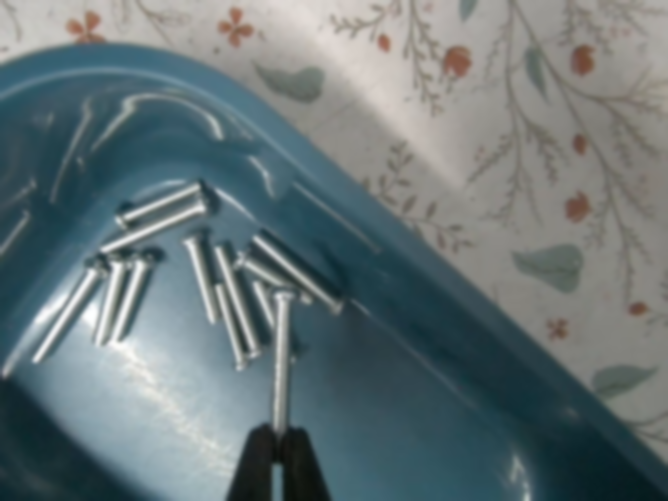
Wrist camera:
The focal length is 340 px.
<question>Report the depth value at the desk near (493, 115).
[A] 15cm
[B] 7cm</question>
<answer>[A]</answer>
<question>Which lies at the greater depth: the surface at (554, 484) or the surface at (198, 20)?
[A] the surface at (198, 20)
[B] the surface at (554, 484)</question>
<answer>[B]</answer>
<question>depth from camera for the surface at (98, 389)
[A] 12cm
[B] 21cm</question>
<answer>[A]</answer>
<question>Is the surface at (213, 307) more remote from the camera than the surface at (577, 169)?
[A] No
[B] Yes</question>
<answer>[A]</answer>
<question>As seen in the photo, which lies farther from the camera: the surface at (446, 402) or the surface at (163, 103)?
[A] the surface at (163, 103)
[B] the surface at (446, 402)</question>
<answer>[B]</answer>
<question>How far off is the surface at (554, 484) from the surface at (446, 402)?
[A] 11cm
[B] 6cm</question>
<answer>[B]</answer>
